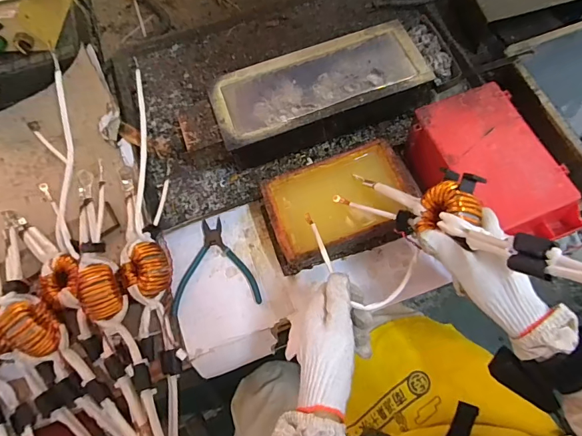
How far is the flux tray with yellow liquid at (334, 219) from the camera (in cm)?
58.9
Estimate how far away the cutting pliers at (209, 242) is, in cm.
59.5
